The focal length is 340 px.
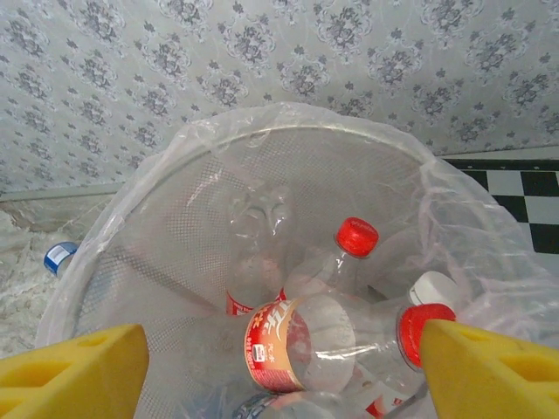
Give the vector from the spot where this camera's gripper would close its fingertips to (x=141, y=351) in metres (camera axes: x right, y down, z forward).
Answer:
(-0.039, 0.003, -0.002)

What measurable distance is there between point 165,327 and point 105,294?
6.6cm

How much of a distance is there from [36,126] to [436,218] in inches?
26.04

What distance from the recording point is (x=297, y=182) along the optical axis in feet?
0.974

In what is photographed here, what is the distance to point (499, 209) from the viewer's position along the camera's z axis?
17.5cm

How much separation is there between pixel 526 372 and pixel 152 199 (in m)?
0.232

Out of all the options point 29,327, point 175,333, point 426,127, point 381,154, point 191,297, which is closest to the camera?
point 381,154

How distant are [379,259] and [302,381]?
146mm

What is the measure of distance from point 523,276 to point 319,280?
150mm

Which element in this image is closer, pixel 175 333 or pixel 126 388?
pixel 126 388

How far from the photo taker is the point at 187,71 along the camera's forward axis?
1.526 feet

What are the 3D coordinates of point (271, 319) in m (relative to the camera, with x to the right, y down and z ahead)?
(-0.006, 0.071, 0.221)

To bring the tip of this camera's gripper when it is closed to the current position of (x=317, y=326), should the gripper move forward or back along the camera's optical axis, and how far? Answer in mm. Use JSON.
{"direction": "forward", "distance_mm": 107}

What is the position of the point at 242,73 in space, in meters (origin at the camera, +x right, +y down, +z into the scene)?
(-0.052, -0.185, 0.461)

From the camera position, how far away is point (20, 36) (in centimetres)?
43.9

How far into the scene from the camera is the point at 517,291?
15.1 cm

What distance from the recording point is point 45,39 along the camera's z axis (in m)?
0.439

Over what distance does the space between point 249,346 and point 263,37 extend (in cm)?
35.5

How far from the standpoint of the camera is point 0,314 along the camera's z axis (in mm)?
585

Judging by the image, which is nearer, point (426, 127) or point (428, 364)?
point (428, 364)

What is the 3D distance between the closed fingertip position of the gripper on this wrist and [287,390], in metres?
0.136

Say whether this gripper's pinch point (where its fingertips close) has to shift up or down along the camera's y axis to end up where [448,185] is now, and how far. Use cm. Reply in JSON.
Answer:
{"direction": "up", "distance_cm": 4.9}

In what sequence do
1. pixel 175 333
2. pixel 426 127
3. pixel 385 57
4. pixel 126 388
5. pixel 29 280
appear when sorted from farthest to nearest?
1. pixel 29 280
2. pixel 426 127
3. pixel 385 57
4. pixel 175 333
5. pixel 126 388

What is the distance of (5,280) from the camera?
24.53 inches

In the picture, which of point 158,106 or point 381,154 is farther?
point 158,106

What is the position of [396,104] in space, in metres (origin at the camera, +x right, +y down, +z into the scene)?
(0.164, -0.151, 0.484)

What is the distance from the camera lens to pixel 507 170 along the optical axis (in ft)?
1.496
